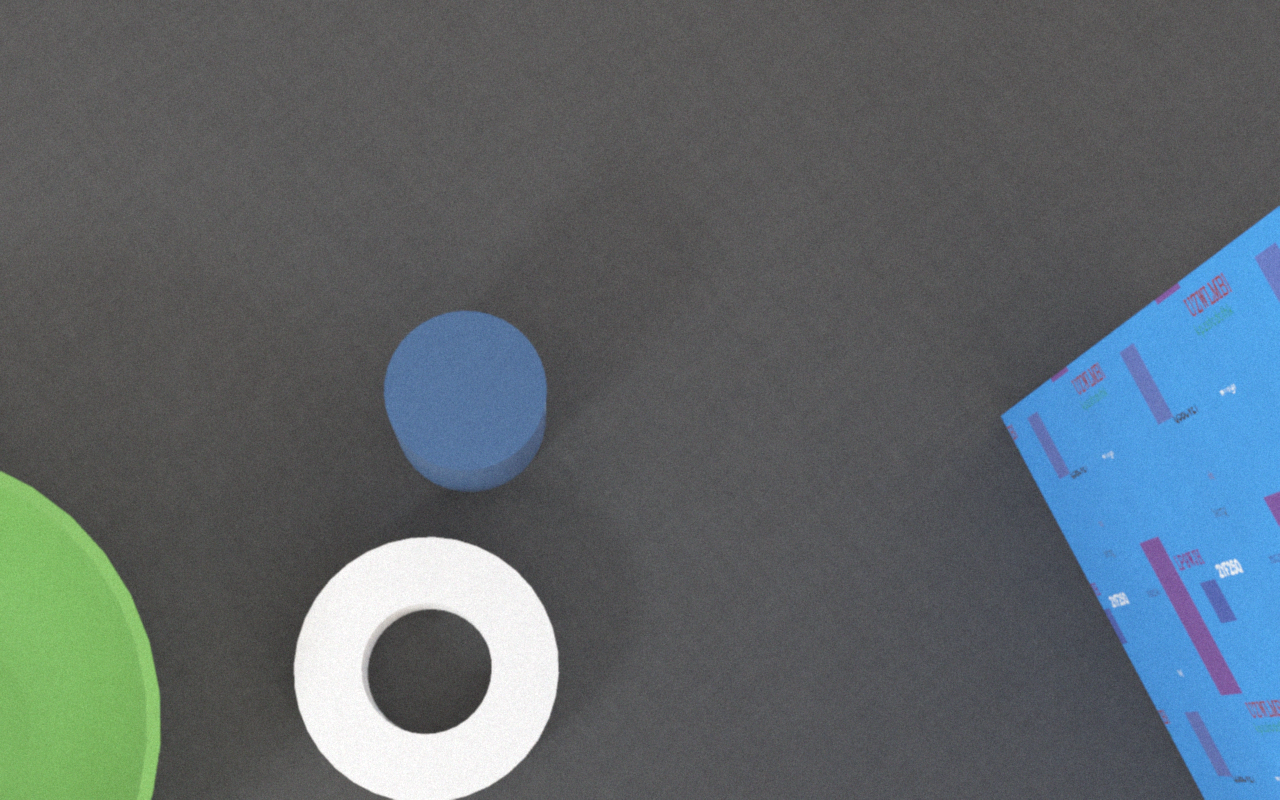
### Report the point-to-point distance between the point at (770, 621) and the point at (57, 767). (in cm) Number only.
18.2

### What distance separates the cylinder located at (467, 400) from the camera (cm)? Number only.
48.7

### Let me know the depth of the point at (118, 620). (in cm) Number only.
47.9

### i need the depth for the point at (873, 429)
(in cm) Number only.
53.0

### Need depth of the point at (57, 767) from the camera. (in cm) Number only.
49.9

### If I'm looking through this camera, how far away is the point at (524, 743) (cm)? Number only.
49.3

